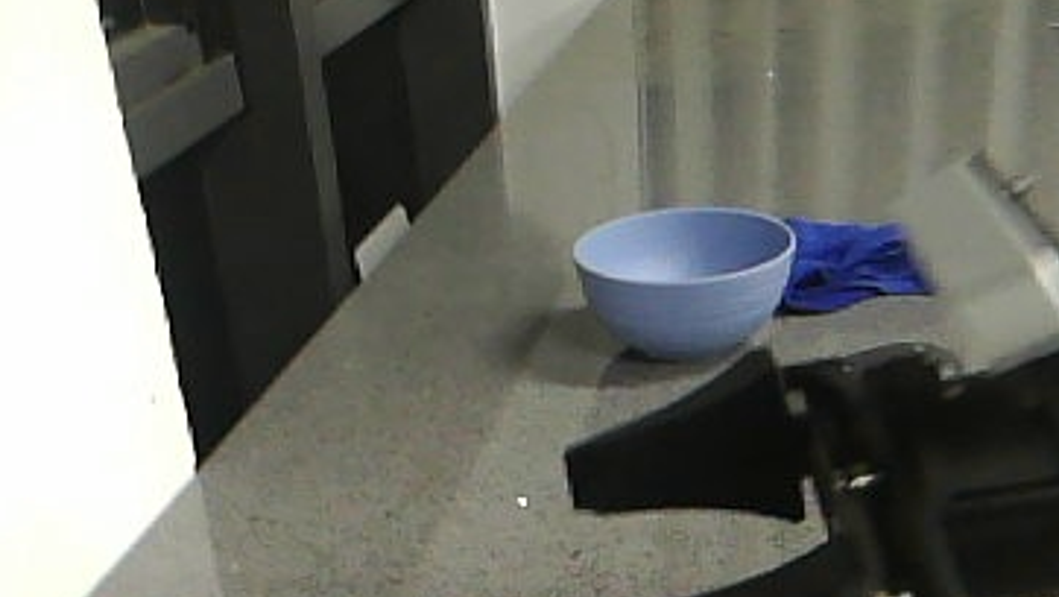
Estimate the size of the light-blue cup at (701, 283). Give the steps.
Actual size ≈ 12.8 cm
Edge pixels: (583, 283), (785, 283)
Size in the image = 785 - 583 = 202 px
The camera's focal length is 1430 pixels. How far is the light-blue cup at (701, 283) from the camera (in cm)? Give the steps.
Distance from the camera = focal length × actual size / size in the image = 1430 × 12.8 / 202 = 90.6 cm
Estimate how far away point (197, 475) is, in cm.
89.9
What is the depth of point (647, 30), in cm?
200.9
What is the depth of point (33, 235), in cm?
72.8
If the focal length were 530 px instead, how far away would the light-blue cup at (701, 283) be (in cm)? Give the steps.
Distance from the camera = focal length × actual size / size in the image = 530 × 12.8 / 202 = 33.6 cm
